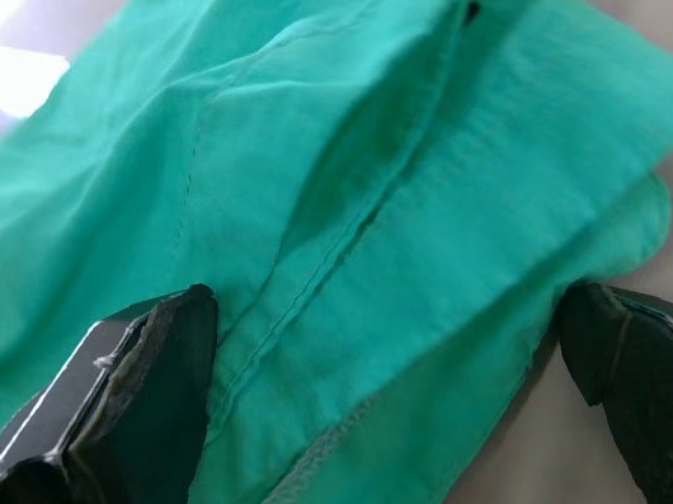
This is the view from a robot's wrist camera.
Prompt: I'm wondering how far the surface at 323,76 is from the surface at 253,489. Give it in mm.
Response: approximately 79 millimeters

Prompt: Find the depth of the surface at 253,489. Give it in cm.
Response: approximately 9 centimeters

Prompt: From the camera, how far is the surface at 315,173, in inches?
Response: approximately 4 inches

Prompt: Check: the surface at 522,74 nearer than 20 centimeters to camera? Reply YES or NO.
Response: YES

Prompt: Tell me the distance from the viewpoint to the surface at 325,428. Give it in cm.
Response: approximately 9 centimeters

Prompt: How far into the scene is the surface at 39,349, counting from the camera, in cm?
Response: approximately 12 centimeters

